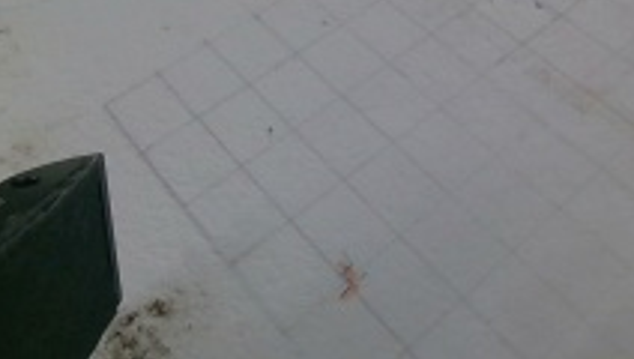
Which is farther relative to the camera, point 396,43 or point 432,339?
point 396,43

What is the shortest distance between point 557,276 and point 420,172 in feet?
0.157

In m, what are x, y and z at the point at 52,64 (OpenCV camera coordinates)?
(-0.088, -0.039, 0.221)

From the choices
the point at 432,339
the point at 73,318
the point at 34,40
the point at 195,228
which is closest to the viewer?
the point at 73,318

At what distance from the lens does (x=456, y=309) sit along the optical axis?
0.548ft

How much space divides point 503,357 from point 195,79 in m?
0.127

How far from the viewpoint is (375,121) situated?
7.86 inches

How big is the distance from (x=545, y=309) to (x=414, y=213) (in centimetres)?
4.3

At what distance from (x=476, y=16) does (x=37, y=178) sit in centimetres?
16.8

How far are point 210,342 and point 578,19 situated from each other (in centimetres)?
15.9

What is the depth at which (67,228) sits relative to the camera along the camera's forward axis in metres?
0.087

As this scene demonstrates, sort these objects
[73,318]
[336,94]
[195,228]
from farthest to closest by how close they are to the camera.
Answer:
[336,94], [195,228], [73,318]

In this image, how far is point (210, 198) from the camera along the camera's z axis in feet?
0.622

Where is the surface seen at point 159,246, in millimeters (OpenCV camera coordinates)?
(-43, 18, 183)

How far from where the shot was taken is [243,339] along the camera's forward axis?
6.59 inches

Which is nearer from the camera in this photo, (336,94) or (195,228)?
(195,228)

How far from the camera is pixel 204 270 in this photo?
0.583 feet

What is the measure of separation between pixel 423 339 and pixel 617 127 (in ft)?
0.296

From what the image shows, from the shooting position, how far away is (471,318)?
0.165 metres

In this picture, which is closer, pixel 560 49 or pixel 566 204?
pixel 566 204

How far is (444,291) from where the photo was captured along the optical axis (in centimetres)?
17.0

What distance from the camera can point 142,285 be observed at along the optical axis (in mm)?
177

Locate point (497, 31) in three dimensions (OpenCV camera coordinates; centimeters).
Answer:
(6.2, -5.0, 21.5)
